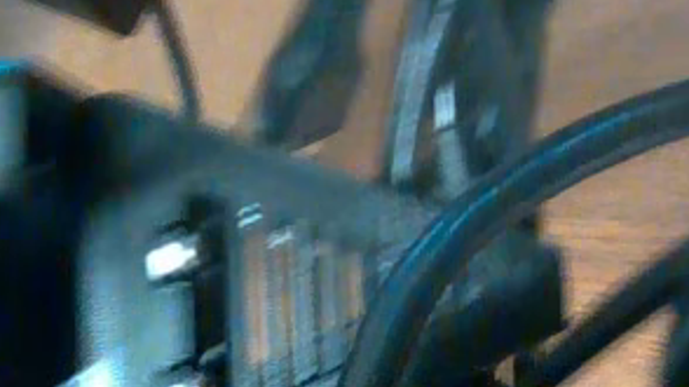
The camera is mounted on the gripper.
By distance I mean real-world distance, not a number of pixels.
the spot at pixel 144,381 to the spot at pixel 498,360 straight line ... 6cm
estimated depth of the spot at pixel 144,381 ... 11cm
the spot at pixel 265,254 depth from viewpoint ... 12cm
